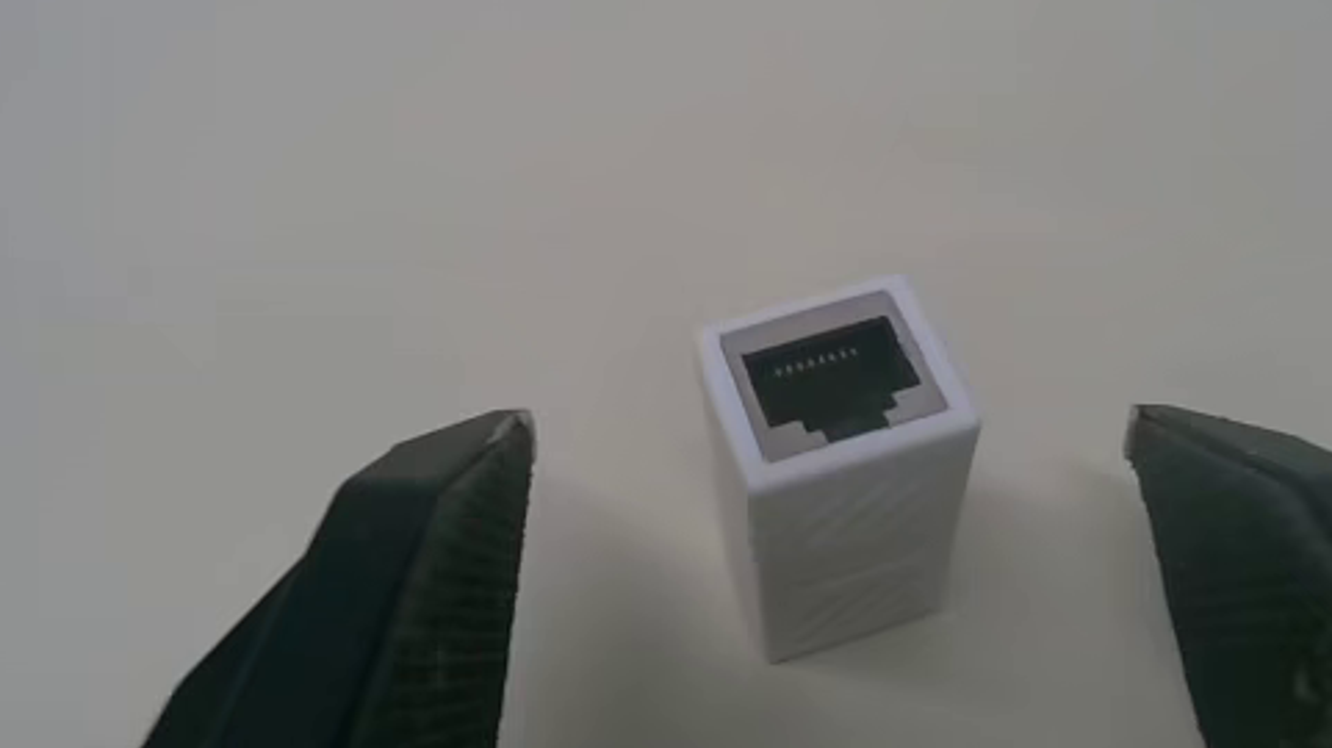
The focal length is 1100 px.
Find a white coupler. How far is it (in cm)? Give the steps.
Position in the image: (840, 461)
Opposite edges: (737, 491), (975, 437)
Apparent size = sqrt((975 - 737)**2 + (491 - 437)**2) = 244 px
Physical size ~ 2.0 cm
Distance = focal length * physical size / apparent size = 1100 * 2.0 / 244 = 9.0 cm
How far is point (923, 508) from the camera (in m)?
0.095
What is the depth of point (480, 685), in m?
0.081
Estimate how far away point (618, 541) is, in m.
0.114
